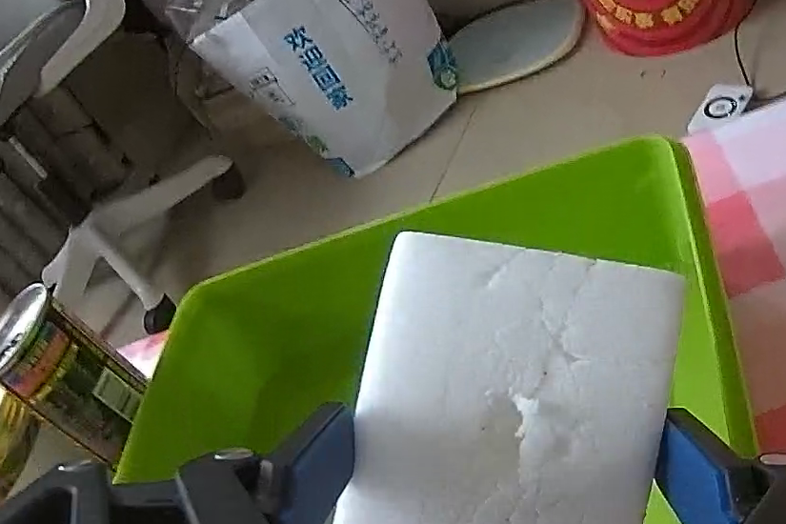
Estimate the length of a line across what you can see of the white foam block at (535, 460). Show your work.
Physical size ≈ 5.6 cm
Edges: (355, 425), (648, 482)
Size in the image = sqrt((648 - 355)^2 + (482 - 425)^2) = 298 px
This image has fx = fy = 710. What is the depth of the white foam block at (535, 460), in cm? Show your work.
Distance from the camera = focal length * physical size / size in the image = 710 * 5.6 / 298 = 13.3 cm
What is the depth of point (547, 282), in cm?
13.5
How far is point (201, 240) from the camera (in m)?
1.220
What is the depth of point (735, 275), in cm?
28.5
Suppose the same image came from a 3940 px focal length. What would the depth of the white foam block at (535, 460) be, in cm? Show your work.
Distance from the camera = focal length * physical size / size in the image = 3940 * 5.6 / 298 = 74.0 cm
